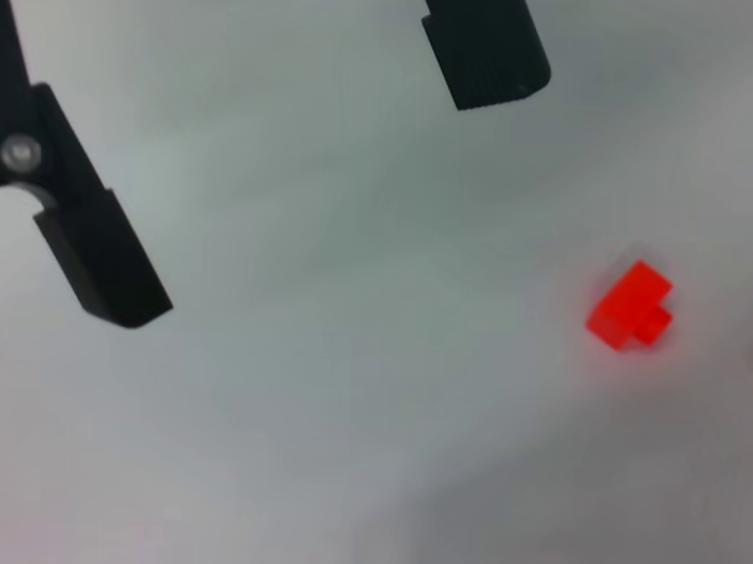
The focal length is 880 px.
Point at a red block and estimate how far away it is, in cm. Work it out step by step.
Position in the image: (630, 306)
Edges: (606, 344), (665, 277)
Size in the image = sqrt((665 - 606)^2 + (344 - 277)^2) = 89 px
True size: about 2.0 cm
Distance from the camera = focal length * true size / size in the image = 880 * 2.0 / 89 = 19.8 cm
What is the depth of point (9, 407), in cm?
21.7
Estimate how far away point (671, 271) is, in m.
0.21
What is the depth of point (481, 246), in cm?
22.1
